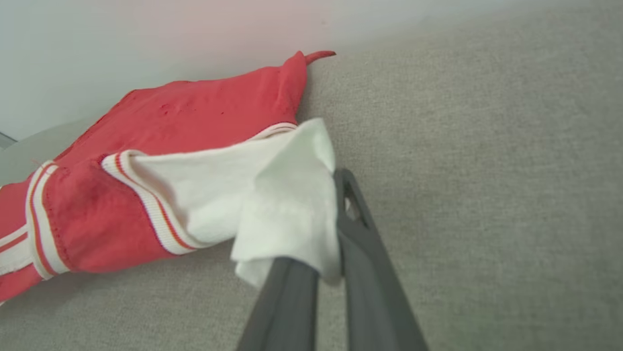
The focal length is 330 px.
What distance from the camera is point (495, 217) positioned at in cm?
15.6

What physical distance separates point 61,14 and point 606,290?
0.66 metres

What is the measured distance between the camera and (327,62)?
28.5cm

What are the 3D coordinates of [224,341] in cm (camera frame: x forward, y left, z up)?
(18.3, 4.7, -9.0)

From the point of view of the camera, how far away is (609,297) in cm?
12.3

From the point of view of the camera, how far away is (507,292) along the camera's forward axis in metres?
0.14

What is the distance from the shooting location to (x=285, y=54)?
46.3 cm

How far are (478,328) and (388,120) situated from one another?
130mm

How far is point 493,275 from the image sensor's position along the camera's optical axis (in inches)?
5.69

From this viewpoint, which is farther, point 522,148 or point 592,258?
point 522,148

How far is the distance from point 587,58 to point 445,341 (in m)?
0.18

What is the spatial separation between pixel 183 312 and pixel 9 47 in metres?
0.63

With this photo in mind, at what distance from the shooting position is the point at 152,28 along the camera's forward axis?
1.515 feet

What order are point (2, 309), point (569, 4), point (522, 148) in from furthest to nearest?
point (2, 309), point (569, 4), point (522, 148)

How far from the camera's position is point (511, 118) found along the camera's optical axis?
180 millimetres

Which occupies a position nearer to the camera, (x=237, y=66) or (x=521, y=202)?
(x=521, y=202)

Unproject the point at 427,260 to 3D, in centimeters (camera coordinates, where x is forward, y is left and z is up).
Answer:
(16.0, -5.7, -4.2)

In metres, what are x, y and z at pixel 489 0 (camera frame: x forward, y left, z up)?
(0.343, -0.200, 0.196)

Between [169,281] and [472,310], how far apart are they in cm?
18.2

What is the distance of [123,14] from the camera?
449 mm

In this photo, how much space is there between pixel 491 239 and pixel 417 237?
0.04 meters

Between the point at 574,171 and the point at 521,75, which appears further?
the point at 521,75

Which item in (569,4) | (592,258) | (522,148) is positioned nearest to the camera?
(592,258)
